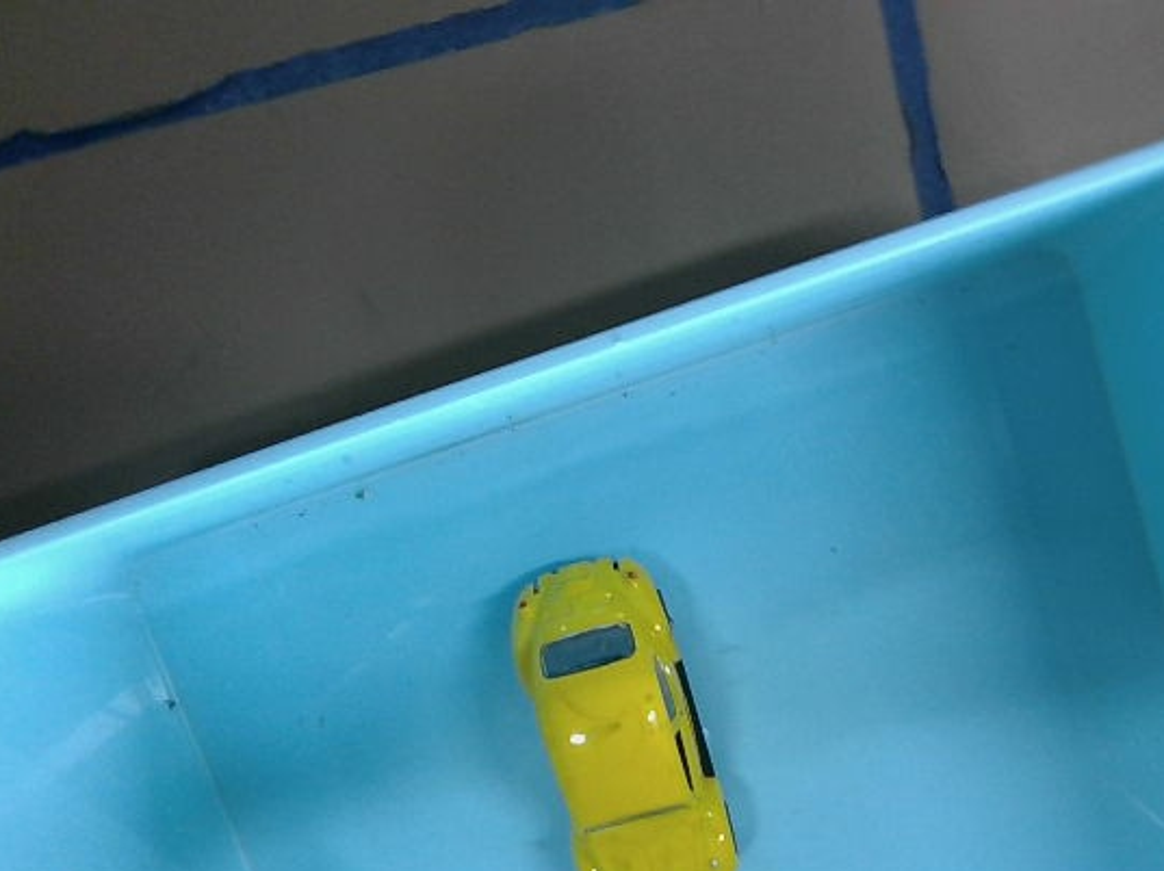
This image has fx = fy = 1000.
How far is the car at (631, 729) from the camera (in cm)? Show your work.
Physical span ≈ 4.5 cm
Edge pixels: (549, 754), (697, 710)
Span in pixels = sqrt((697 - 549)^2 + (754 - 710)^2) = 154 px
Distance from the camera = focal length * physical span / span in pixels = 1000 * 4.5 / 154 = 29.2 cm
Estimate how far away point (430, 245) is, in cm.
30.7
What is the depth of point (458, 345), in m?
0.311
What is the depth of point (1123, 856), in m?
0.332
